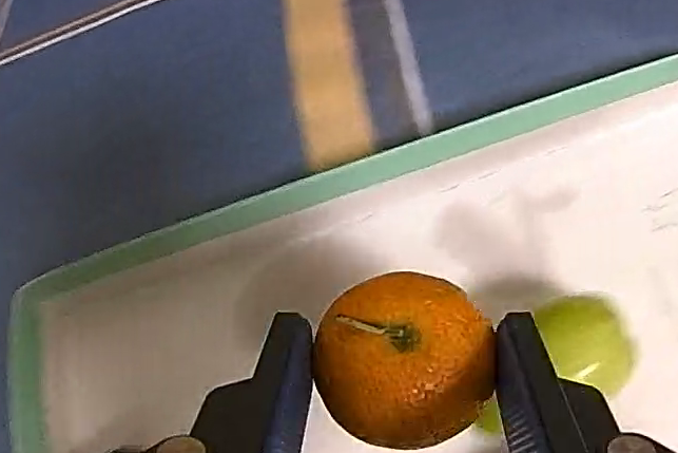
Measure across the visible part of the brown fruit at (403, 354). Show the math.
Real size ≈ 3.2 cm
Edges: (403, 272), (403, 448)
Size in the image = 448 − 272 = 176 px
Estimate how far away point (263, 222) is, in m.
0.222
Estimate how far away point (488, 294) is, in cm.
21.0
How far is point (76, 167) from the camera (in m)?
0.271
